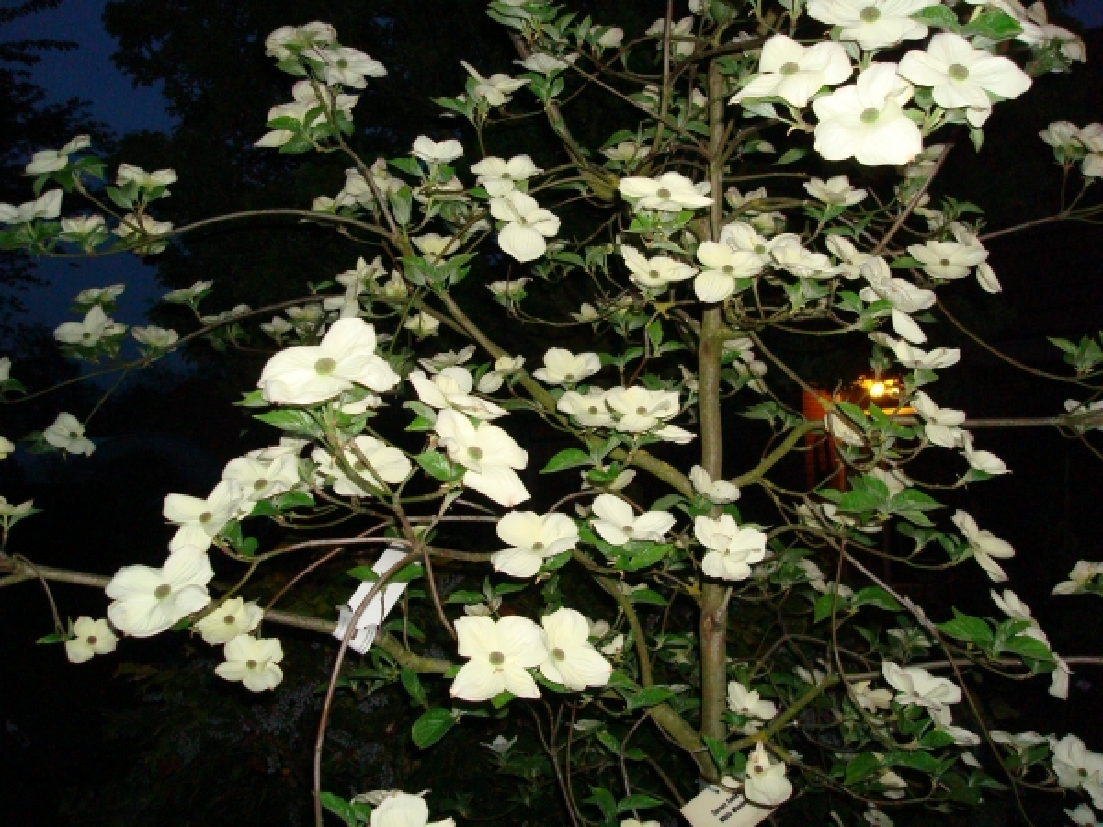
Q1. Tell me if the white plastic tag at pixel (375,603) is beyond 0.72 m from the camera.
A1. yes

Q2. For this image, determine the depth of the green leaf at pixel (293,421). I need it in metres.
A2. about 0.827 m

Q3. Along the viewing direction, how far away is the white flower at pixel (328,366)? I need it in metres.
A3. about 0.789 m

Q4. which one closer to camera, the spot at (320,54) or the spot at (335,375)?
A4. the spot at (335,375)

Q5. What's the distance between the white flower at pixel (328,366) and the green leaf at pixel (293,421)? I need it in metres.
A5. about 0.064 m

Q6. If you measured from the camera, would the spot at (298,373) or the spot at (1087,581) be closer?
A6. the spot at (298,373)

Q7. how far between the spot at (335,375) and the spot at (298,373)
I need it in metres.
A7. about 0.027 m

